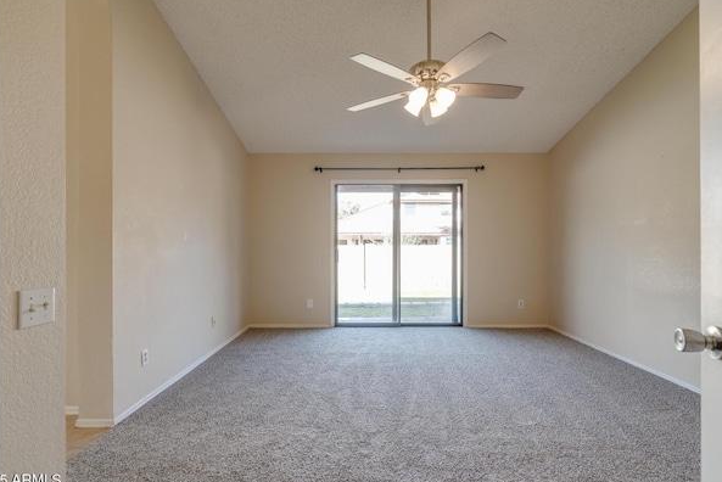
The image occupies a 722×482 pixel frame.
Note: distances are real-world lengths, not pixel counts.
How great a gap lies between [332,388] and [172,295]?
1.44 metres

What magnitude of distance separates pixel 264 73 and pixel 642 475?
12.7 feet

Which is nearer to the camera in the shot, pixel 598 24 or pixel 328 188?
pixel 598 24

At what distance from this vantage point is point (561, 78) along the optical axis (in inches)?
138

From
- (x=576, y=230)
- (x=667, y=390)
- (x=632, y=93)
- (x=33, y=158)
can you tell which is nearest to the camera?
(x=33, y=158)

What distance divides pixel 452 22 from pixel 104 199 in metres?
2.72

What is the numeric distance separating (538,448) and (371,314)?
3313mm

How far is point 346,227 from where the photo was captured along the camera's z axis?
508cm

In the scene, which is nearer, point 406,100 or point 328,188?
point 406,100

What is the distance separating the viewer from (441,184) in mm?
5040

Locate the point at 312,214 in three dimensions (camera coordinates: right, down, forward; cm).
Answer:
(-65, -35, 495)

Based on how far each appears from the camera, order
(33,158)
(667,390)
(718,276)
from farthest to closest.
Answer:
(667,390) > (33,158) > (718,276)

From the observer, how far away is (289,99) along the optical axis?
12.6 feet

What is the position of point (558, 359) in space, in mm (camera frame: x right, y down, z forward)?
(1872, 1129, 3501)

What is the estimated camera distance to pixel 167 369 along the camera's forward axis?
2800 mm

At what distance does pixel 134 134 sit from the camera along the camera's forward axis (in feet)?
7.94

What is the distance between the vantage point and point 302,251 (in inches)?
195

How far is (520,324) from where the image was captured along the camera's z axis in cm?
494

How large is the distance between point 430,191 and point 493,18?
246cm

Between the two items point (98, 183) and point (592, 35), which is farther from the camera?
point (592, 35)

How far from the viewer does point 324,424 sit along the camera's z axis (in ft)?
7.25

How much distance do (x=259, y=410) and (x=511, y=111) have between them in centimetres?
379

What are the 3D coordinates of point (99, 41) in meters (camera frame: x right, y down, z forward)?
(-1.57, -1.19, 2.23)
